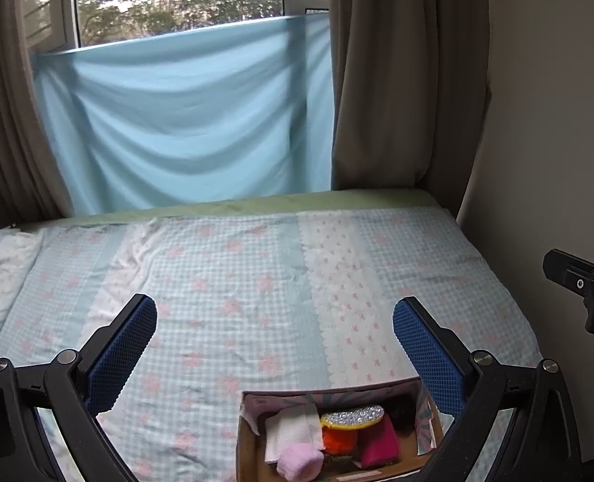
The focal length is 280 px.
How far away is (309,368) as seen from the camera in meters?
0.540

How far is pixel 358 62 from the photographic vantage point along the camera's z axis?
723 millimetres

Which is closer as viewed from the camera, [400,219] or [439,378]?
[439,378]

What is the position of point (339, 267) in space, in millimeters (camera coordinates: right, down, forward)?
(111, 69, 745)

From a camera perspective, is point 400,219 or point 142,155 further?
point 142,155

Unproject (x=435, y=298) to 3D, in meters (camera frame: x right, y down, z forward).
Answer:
(0.353, 0.151, 0.651)

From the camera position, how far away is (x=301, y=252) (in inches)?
30.87

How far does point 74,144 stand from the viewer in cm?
90.3

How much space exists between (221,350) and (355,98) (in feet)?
2.659

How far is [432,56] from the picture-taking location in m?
0.701

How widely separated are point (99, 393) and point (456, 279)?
802 mm

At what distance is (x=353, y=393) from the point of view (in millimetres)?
421

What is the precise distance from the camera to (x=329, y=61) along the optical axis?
90.7cm

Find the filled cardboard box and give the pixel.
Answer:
[335,477]

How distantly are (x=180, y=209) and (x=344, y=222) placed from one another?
560mm

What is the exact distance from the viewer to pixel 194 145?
1.035 m

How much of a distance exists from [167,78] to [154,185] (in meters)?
0.474

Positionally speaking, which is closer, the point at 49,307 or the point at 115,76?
the point at 49,307
